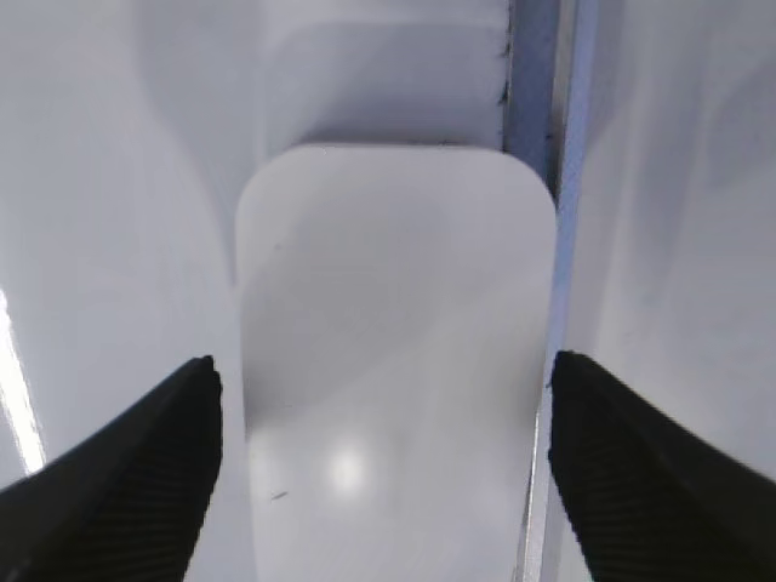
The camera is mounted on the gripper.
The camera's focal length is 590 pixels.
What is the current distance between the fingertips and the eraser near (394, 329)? 15 mm.
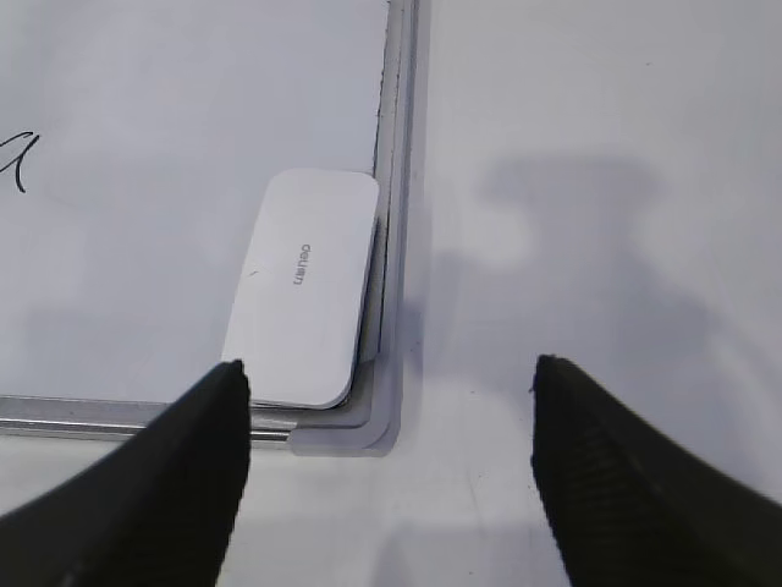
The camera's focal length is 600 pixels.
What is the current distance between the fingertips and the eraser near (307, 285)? 172 mm.
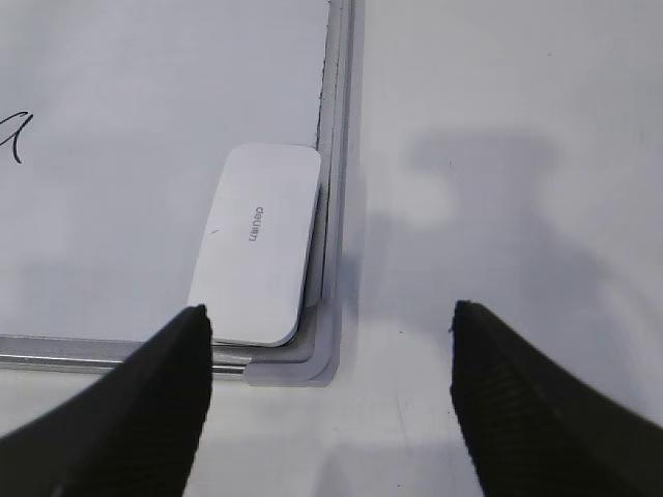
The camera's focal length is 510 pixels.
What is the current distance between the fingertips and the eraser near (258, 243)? 172 mm.
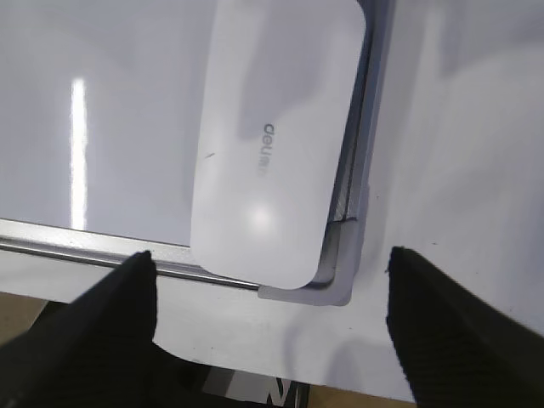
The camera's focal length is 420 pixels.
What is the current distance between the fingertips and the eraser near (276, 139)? 69 mm.
